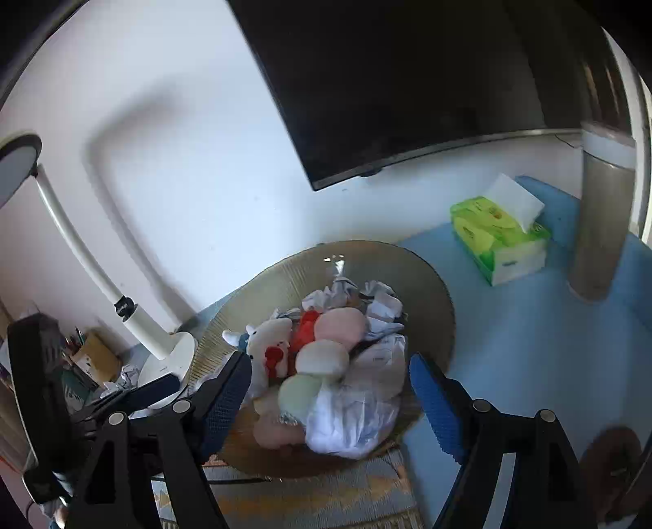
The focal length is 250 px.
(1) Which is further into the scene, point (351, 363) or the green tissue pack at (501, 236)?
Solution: the green tissue pack at (501, 236)
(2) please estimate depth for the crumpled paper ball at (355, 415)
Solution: about 14.4cm
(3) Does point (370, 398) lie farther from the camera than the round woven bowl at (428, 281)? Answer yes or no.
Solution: no
